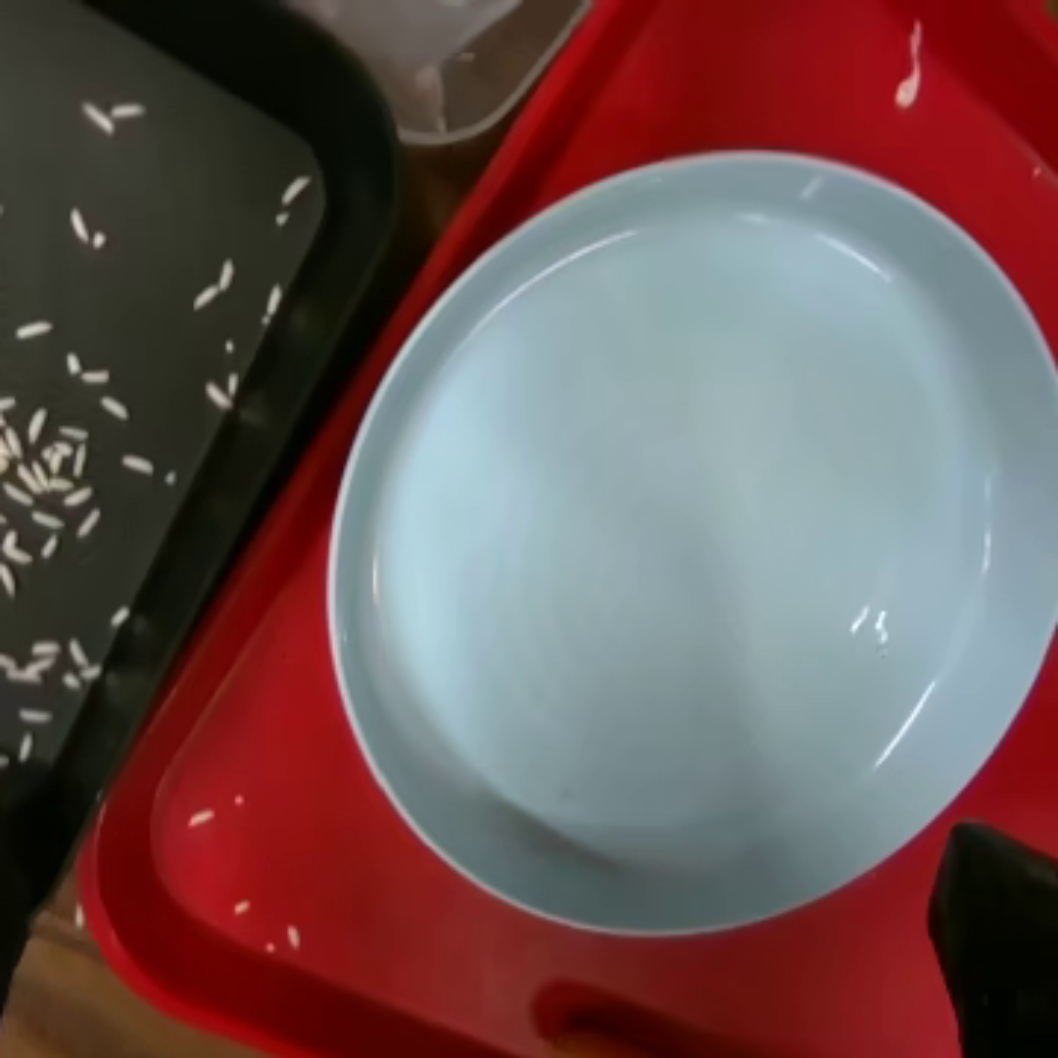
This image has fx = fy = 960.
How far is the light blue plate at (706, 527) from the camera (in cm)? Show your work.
Physical size: about 18.6 cm
Edge pixels: (454, 862), (950, 224)
Apparent size = sqrt((950 - 454)^2 + (862 - 224)^2) = 808 px
Depth = focal length * physical size / apparent size = 960 * 18.6 / 808 = 22.1 cm
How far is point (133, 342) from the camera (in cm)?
19.8
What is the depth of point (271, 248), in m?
0.20
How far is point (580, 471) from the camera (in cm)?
22.6
